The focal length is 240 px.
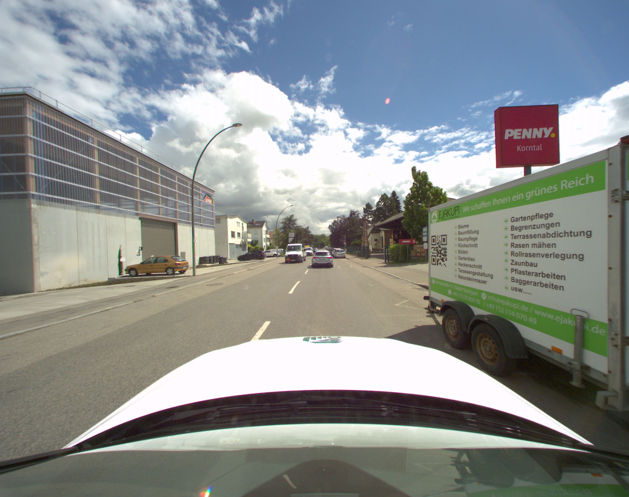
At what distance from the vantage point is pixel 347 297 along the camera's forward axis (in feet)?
24.4

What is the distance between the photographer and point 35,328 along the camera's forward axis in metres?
5.35

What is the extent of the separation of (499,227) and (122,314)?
8574 millimetres

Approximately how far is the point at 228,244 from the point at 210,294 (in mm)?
45147

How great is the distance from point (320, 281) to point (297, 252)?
16479 millimetres

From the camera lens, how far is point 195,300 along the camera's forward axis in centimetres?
774

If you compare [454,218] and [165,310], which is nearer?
[454,218]

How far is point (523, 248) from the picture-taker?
102 inches

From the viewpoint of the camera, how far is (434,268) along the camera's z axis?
14.9ft

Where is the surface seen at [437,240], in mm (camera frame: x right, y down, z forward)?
(2232, -131, 4422)

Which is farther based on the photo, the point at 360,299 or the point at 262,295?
the point at 262,295

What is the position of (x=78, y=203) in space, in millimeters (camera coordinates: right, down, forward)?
(-18386, -3265, 17974)

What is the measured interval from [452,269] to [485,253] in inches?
33.3

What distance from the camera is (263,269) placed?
2031 centimetres

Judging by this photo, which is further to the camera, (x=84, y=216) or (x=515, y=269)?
(x=84, y=216)

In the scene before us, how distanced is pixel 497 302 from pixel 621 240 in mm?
1343

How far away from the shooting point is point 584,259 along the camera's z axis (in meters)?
2.00

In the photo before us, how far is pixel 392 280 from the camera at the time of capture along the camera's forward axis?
1119 cm

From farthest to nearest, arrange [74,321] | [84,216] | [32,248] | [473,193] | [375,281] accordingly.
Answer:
[84,216] > [32,248] > [375,281] > [74,321] > [473,193]

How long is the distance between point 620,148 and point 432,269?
3037 mm

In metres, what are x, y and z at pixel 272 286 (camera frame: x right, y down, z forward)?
(-1.97, 1.67, 10.01)

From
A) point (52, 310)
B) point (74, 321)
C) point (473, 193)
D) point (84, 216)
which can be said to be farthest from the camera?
point (84, 216)

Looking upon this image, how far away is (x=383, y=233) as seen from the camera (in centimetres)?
5026
